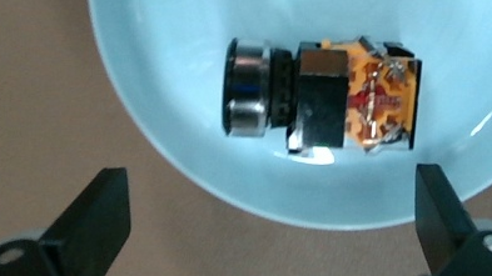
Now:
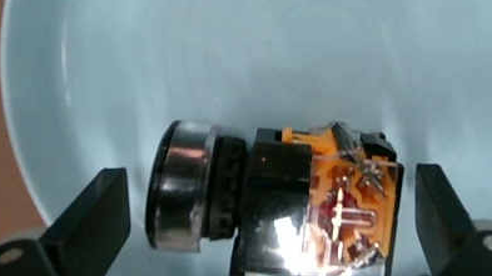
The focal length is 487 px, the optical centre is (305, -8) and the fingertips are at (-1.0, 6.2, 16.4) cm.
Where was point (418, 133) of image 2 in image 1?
[429, 41]
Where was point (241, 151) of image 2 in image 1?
[290, 58]
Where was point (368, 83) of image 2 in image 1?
[387, 3]
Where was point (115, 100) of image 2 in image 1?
[179, 26]
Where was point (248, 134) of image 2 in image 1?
[292, 47]
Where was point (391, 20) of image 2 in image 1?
out of view
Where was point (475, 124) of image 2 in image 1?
[474, 31]
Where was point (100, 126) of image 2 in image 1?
[168, 48]
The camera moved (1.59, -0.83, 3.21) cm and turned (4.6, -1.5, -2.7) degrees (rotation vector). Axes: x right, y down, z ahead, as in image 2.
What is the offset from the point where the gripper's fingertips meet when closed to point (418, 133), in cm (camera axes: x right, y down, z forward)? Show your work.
Same point in image 1: (429, 41)
Lens distortion: small
With the camera's turn undone = (429, 41) rotated by (-4.6, 1.5, 2.7) degrees = (441, 88)
Disparity in y = 88 - 133 = -45 px
Pixels from centre = 88 - (-8) = 96 px
Depth = (focal length * move down - pixels from centre * move ahead) / disparity = (487 * (-0.83) - 96 * 3.21) / (-45) = (-404.21 - 308.16) / (-45) = -712.37 / (-45) = 15.8 cm
Right of the camera = (x - centre x) * depth / focal length = (418 - 305) * 15.8 / 487 = 3.7 cm
Down from the camera = (y - centre y) * depth / focal length = (133 - (-8)) * 15.8 / 487 = 4.6 cm
From the fingertips = (right, down, depth) - fingertips = (3.7, 4.6, 15.8) - (-1.0, 6.2, 16.4) = (4.7, -1.6, -0.6) cm
Between the fingers? maybe
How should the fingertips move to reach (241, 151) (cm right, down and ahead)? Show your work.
Same point in image 1: (290, 58)
Lens distortion: small
With the camera's turn undone = (290, 58) rotated by (-4.6, 1.5, 2.7) degrees = (299, 98)
Disparity in x = 299 - 241 = 58 px
Pixels from centre = 299 - 305 = -6 px
Depth = (focal length * move right - pixels from centre * move ahead) / disparity = (487 * 1.59 - (-6) * 3.21) / 58 = (774.33 - (-19.26)) / 58 = 793.59 / 58 = 13.7 cm
Right of the camera = (x - centre x) * depth / focal length = (241 - 305) * 13.7 / 487 = -1.8 cm
Down from the camera = (y - centre y) * depth / focal length = (151 - (-8)) * 13.7 / 487 = 4.5 cm
From the fingertips = (right, down, depth) - fingertips = (-1.8, 4.5, 13.7) - (-1.0, 6.2, 16.4) = (-0.8, -1.7, -2.7) cm
Between the fingers? no
